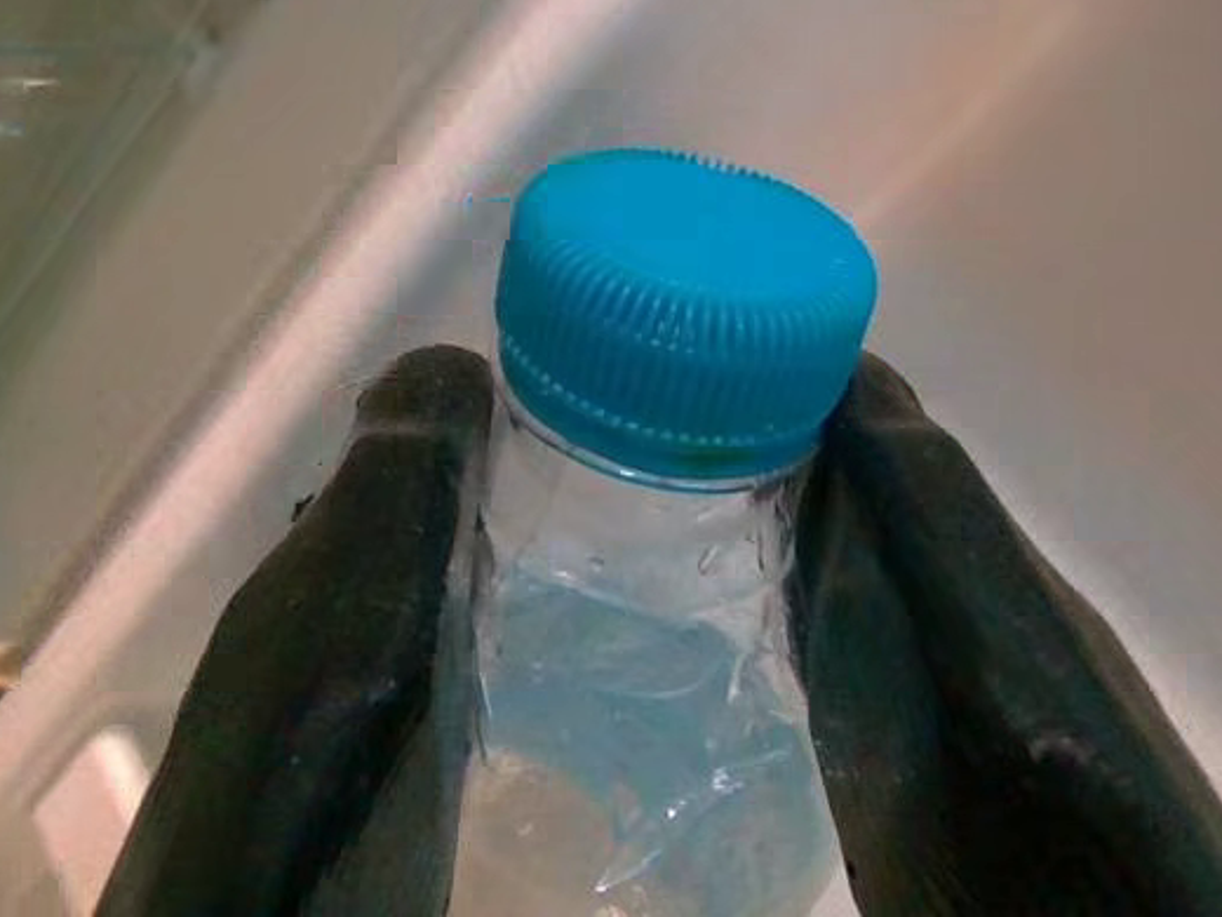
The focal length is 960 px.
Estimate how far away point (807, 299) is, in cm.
7.1
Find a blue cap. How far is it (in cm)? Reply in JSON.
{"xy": [685, 299], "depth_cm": 6.8}
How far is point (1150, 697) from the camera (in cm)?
6.0
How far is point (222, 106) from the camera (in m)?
0.284
